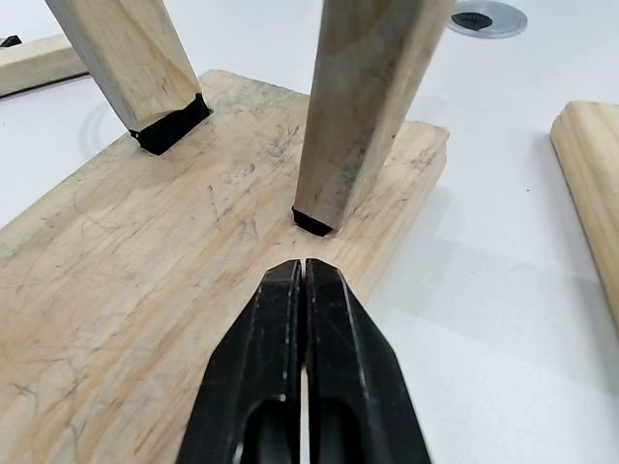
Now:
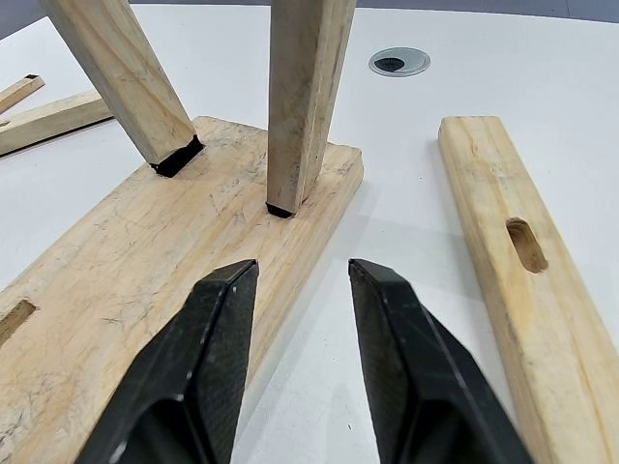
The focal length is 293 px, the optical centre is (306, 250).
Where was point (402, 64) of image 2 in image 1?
[489, 22]
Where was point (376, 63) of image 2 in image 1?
[454, 17]
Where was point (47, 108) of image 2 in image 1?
[28, 51]
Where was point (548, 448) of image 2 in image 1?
out of view
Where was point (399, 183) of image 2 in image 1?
[493, 191]
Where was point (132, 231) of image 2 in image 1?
[88, 233]
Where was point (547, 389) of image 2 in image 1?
out of view
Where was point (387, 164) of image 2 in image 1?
[473, 161]
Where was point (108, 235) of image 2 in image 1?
[54, 235]
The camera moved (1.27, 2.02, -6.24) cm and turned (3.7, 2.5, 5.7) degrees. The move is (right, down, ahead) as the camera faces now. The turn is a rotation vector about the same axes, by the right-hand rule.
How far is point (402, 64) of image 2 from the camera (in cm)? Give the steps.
Match in image 1: (489, 22)
Lens distortion: small
With the camera's turn undone = (489, 22) rotated by (-3.7, -2.5, -5.7) degrees = (443, 41)
Shift in x = 443 - 402 = 41 px
Pixels from centre = 443 - 306 = 137 px
Depth = (focal length × move right - pixels from centre × move ahead) / shift = (293 × 1.27 - 137 × (-6.24)) / 41 = (372.11 - (-854.88)) / 41 = 1226.99 / 41 = 29.9 cm
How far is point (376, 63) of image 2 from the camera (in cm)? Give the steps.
Match in image 1: (454, 17)
Lens distortion: small
With the camera's turn undone = (454, 17) rotated by (-3.7, -2.5, -5.7) degrees = (411, 38)
Shift in x = 411 - 376 = 35 px
Pixels from centre = 411 - 306 = 105 px
Depth = (focal length × move right - pixels from centre × move ahead) / shift = (293 × 1.27 - 105 × (-6.24)) / 35 = (372.11 - (-655.2)) / 35 = 1027.31 / 35 = 29.4 cm
